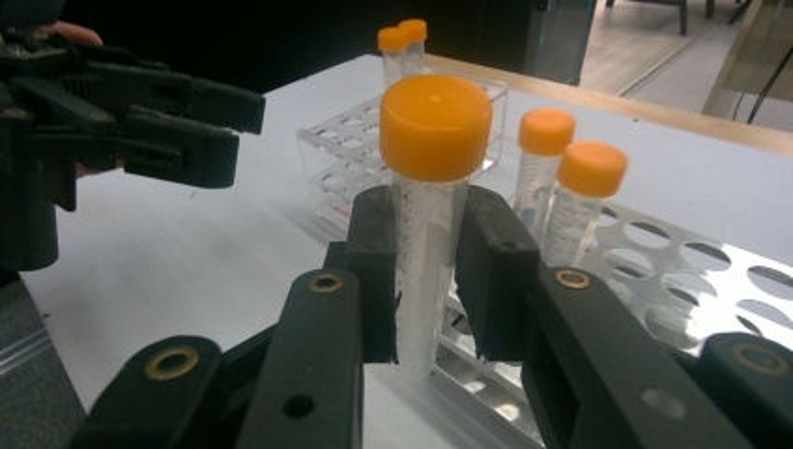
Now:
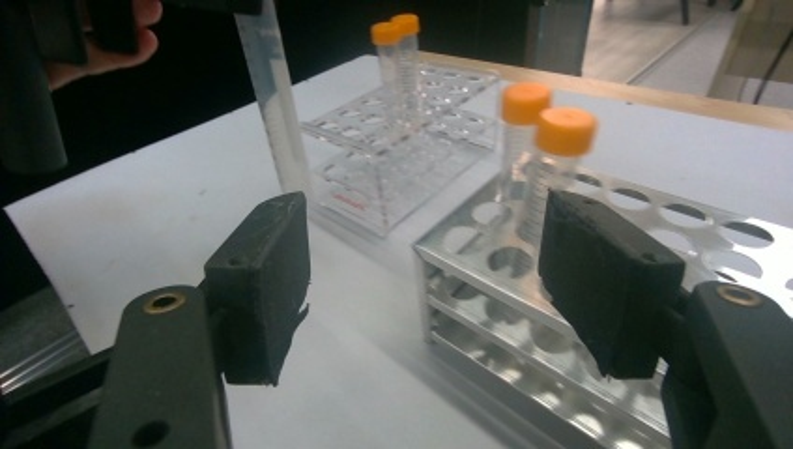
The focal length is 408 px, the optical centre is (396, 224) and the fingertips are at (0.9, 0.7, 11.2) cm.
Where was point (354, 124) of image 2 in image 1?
[355, 134]
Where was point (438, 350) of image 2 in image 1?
[434, 379]
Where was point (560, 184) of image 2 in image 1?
[580, 219]
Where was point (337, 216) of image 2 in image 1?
[334, 228]
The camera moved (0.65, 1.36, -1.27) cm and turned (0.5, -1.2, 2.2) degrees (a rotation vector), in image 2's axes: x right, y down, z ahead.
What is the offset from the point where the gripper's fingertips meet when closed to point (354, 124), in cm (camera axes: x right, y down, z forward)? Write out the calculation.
Match in image 1: (355, 134)
Lens distortion: small
Without the rotation = (355, 134) rotated by (-0.5, 1.2, -2.2) degrees = (360, 139)
Disparity in y = 139 - 124 = 15 px
Pixels from centre = 139 - 224 = -85 px
Depth = (focal length * move down - pixels from centre * move ahead) / disparity = (408 * 1.36 - (-85) * (-1.27)) / 15 = (554.88 - 107.95) / 15 = 446.93 / 15 = 29.8 cm
Right of the camera = (x - centre x) * depth / focal length = (354 - 396) * 29.8 / 408 = -3.1 cm
Down from the camera = (y - centre y) * depth / focal length = (124 - 224) * 29.8 / 408 = -7.3 cm
From the fingertips = (right, down, depth) - fingertips = (-3.1, -7.3, 29.8) - (0.9, 0.7, 11.2) = (-4.0, -8.0, 18.6) cm
If I closed now, would that point be between the fingertips? no
